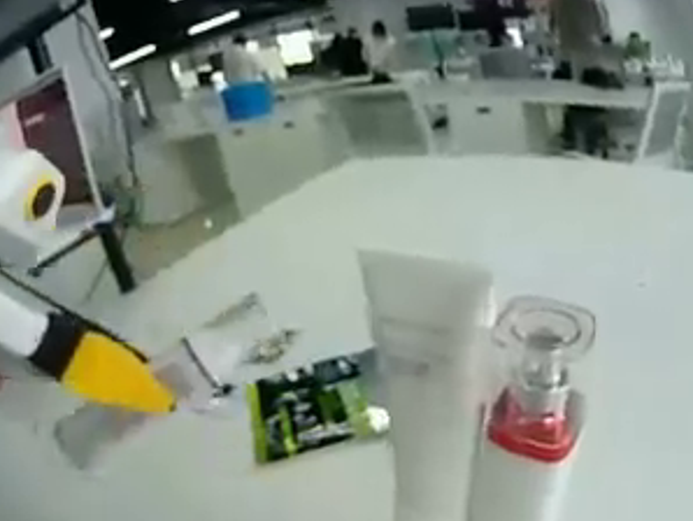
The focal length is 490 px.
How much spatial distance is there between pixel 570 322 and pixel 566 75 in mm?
3930

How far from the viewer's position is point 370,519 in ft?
0.948

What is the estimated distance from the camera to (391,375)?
212mm

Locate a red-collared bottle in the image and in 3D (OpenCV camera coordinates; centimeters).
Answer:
(531, 438), at (7.5, 6.4, 17.4)

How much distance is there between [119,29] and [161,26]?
0.471 metres

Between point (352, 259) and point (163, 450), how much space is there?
0.393 metres

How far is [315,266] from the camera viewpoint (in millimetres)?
695

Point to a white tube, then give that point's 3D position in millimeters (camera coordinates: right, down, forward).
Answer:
[426,394], at (35, 54, 202)

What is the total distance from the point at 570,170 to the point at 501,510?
0.926 m

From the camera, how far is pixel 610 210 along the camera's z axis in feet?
2.415

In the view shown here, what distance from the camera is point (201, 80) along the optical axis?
4.979 m

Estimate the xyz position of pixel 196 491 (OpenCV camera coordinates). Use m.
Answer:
(-0.107, 0.173, 0.326)

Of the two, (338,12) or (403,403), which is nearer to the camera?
(403,403)

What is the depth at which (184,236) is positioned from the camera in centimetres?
346.2

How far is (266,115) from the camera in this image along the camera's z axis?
3174 mm

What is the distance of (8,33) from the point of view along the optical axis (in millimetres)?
527

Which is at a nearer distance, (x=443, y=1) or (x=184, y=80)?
(x=443, y=1)

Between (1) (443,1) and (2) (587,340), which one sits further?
(1) (443,1)

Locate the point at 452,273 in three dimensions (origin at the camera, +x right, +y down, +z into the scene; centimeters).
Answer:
(3.9, 0.4, 18.0)
